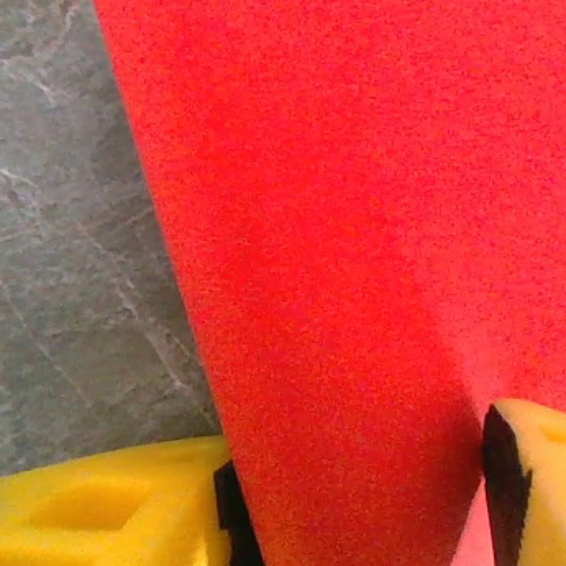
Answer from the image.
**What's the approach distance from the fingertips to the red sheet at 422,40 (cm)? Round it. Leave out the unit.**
2

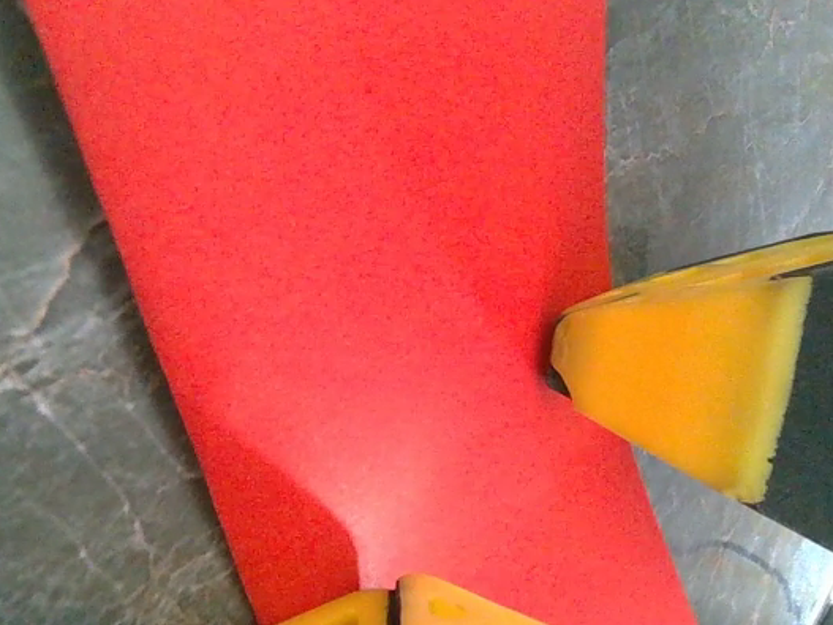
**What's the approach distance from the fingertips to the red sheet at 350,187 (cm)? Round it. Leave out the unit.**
1

